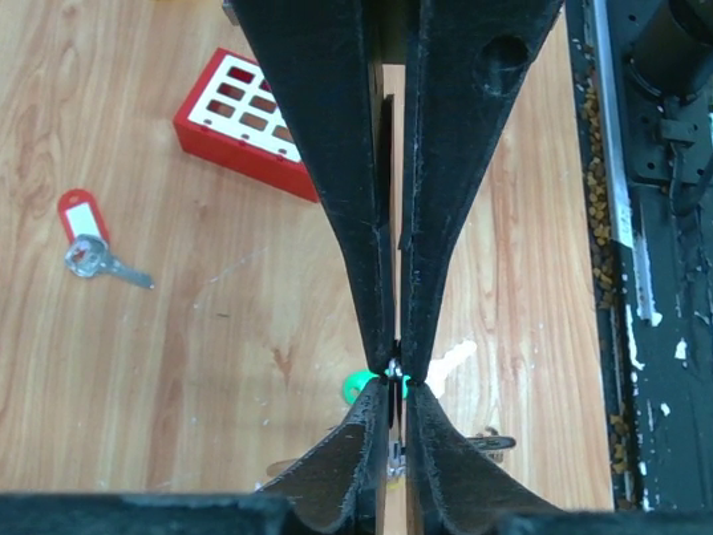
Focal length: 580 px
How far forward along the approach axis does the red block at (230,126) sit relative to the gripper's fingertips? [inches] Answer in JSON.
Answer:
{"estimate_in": 9.2}
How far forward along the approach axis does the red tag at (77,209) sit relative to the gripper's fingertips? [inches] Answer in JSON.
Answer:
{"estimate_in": 7.6}
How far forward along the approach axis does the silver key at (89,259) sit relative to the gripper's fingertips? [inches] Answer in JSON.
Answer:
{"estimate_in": 6.4}
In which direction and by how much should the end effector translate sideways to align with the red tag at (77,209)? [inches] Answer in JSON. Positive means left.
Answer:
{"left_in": 7.9}
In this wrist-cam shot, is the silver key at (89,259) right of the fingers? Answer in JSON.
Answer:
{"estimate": false}
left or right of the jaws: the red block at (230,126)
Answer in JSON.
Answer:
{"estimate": "left"}
